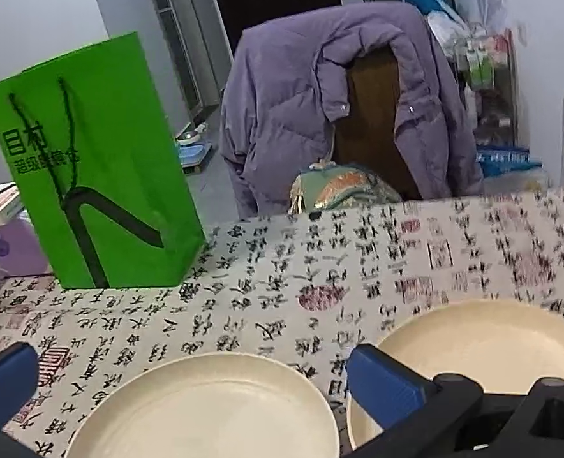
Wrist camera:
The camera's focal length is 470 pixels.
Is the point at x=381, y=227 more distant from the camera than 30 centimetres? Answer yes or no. Yes
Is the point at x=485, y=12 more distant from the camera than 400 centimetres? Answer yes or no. No
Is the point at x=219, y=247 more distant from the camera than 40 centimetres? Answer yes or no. Yes
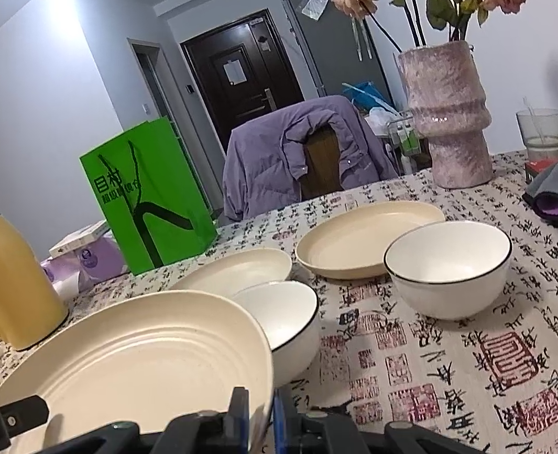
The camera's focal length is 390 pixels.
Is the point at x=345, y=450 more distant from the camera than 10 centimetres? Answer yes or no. No
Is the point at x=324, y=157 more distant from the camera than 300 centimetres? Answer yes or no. No
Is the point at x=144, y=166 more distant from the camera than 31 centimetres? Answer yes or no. Yes
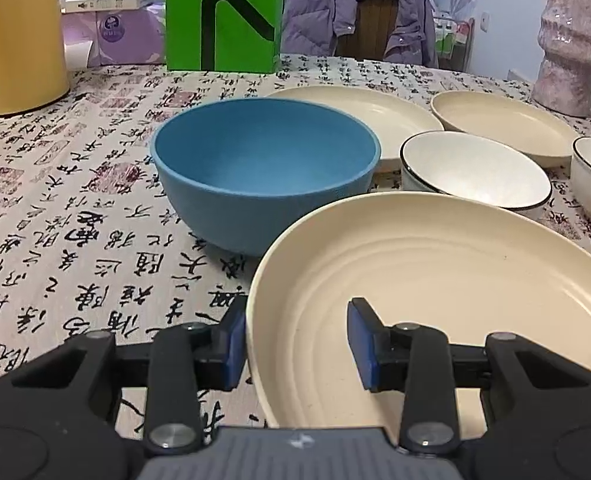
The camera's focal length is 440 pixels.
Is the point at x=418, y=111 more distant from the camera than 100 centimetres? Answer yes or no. No
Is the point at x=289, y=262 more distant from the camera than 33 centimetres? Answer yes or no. No
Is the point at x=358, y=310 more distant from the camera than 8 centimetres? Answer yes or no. Yes
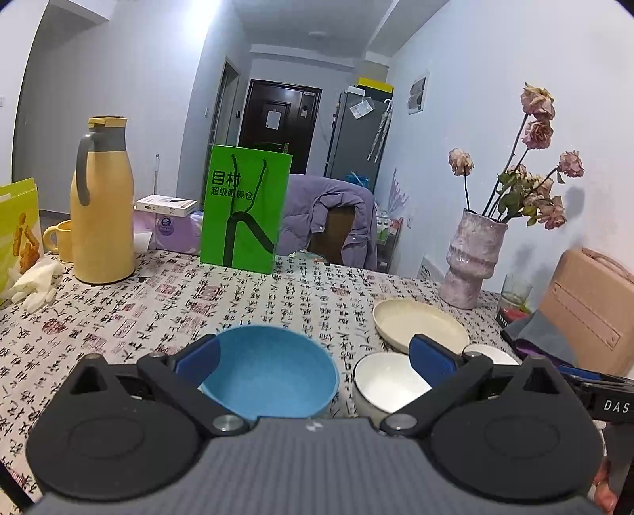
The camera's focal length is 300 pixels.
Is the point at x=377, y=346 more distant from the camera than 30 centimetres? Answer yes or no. Yes
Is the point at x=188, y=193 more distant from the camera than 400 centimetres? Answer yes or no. No
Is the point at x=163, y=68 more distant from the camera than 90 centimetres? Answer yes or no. Yes
